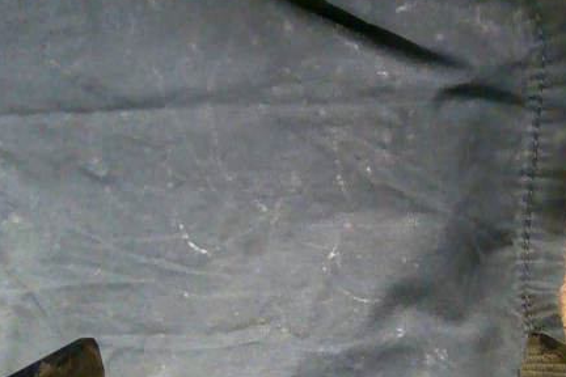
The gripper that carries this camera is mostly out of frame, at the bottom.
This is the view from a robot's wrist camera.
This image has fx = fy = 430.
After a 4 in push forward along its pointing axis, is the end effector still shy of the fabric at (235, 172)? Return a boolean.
false
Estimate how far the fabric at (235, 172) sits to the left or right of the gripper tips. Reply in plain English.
Laterally, the fabric at (235, 172) lies away from the gripper tips by 29 mm left.
